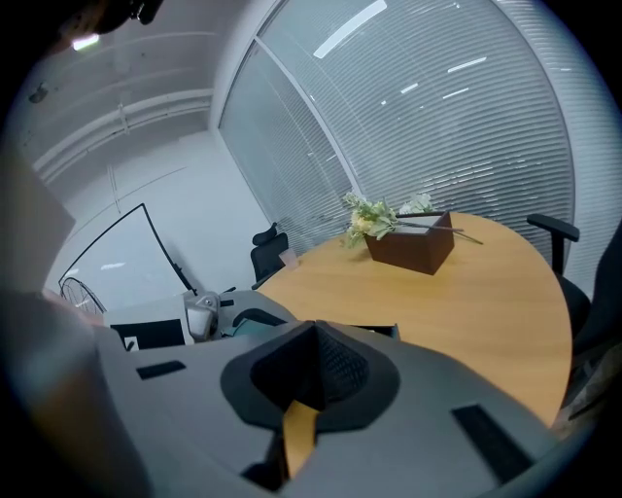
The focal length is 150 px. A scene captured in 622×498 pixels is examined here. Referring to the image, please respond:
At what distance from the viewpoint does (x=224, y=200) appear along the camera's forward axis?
54.51 inches

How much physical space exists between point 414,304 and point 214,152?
2.106 metres

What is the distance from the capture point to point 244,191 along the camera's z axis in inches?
58.86

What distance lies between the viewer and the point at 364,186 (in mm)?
752

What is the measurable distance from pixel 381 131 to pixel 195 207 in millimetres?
1661

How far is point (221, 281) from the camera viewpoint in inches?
52.26

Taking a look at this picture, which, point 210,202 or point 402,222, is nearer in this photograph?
point 402,222

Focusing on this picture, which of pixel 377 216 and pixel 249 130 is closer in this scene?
pixel 377 216

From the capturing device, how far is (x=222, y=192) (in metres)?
1.375

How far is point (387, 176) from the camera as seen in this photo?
0.647 metres

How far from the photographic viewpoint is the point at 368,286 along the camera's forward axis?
0.346 m

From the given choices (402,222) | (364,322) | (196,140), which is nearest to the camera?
(364,322)

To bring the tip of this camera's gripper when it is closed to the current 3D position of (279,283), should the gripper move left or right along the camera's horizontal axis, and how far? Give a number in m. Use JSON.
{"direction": "left", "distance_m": 0.148}

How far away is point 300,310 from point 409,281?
28.8 centimetres

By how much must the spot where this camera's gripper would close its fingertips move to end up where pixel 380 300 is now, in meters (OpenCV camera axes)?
(0.150, 0.057, 0.179)

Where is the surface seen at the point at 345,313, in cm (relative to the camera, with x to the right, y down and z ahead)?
(7.2, 14.4, 30.3)

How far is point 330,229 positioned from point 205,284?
4.292ft

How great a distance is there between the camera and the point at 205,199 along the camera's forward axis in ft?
4.215

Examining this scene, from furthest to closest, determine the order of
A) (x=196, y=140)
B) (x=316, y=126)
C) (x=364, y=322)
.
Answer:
(x=196, y=140)
(x=316, y=126)
(x=364, y=322)

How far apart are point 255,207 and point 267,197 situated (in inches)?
9.94

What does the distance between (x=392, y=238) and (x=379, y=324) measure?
0.640 ft

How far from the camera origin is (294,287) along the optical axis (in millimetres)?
547

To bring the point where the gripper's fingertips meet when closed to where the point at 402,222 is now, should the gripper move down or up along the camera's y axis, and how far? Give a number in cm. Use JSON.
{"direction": "up", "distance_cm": 11.6}

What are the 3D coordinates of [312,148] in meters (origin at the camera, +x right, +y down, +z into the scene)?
(-0.002, -0.631, 0.824)

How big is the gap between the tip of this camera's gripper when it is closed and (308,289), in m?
0.386

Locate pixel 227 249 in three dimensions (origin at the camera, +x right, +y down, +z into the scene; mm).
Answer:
(-875, 14, 1390)
